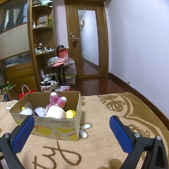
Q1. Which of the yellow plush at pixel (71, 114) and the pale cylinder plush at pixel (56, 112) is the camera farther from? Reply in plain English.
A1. From the camera's viewpoint, the farther of the yellow plush at pixel (71, 114) and the pale cylinder plush at pixel (56, 112) is the yellow plush.

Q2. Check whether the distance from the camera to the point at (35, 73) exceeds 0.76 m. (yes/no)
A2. Yes

